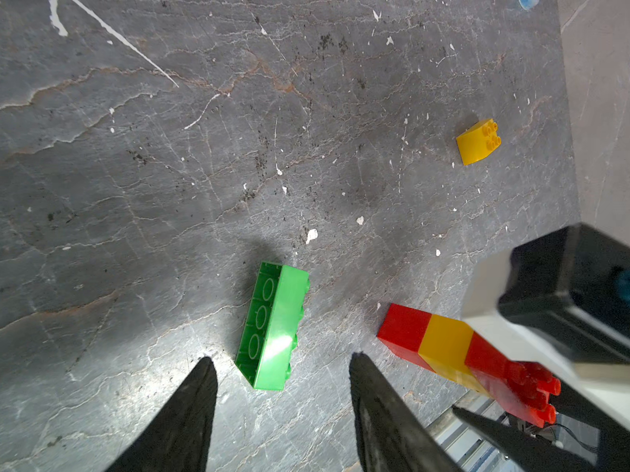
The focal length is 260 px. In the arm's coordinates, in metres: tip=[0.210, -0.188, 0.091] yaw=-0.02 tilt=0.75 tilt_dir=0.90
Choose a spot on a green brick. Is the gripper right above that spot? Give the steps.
Green brick: at (273, 327)
Going straight down, the gripper lands at: (222, 325)
Error right in the image ≈ 0.019 m
Error up in the image ≈ 0.003 m
Image right, in the arm's axes = (cos(yaw), sin(yaw)) = (cos(-0.02), sin(-0.02)) = (1.000, -0.020)
Image up, in the arm's axes = (-sin(yaw), cos(yaw)) = (0.020, 1.000)
Move = error right × image right + error up × image up = 0.019 × (1.000, -0.020) + 0.003 × (0.020, 1.000) = (0.019, 0.003) m
Target = tip + move = (0.210, -0.188) + (0.019, 0.003) = (0.229, -0.185) m
Distance to move = √(0.019² + 0.003²) = 0.019 m
Lined up (within 0.02 m)? 0.019 < 0.02, so yes
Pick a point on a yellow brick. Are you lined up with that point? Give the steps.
Yellow brick: at (477, 141)
Going straight down, the gripper lands at: (222, 325)
Error right in the image ≈ 0.274 m
Error up in the image ≈ 0.156 m
Image right, in the arm's axes = (cos(yaw), sin(yaw)) = (cos(-0.02), sin(-0.02)) = (1.000, -0.020)
Image up, in the arm's axes = (-sin(yaw), cos(yaw)) = (0.020, 1.000)
Move = error right × image right + error up × image up = 0.274 × (1.000, -0.020) + 0.156 × (0.020, 1.000) = (0.277, 0.151) m
Target = tip + move = (0.210, -0.188) + (0.277, 0.151) = (0.487, -0.037) m
Distance to move = √(0.277² + 0.151²) = 0.315 m
Lined up (within 0.02 m)? 0.315 ≥ 0.02, so no
